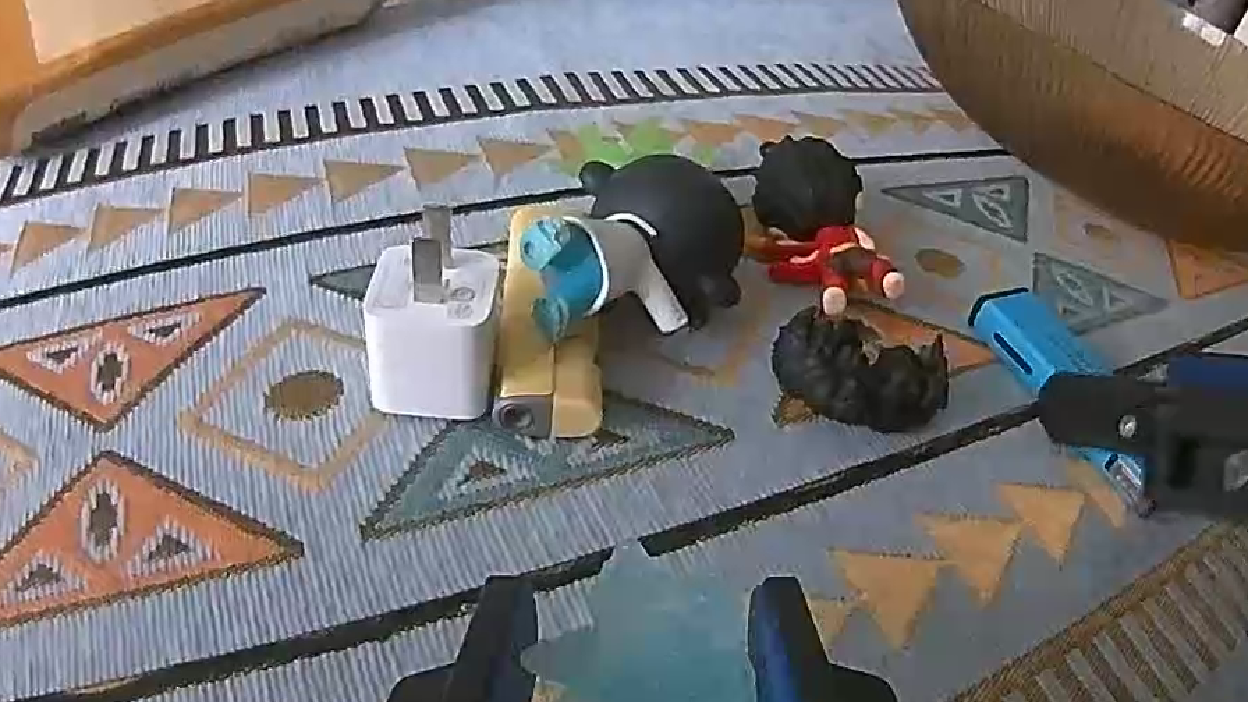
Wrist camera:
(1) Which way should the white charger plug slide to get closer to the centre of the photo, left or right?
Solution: right
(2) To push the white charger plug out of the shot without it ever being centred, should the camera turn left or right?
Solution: right
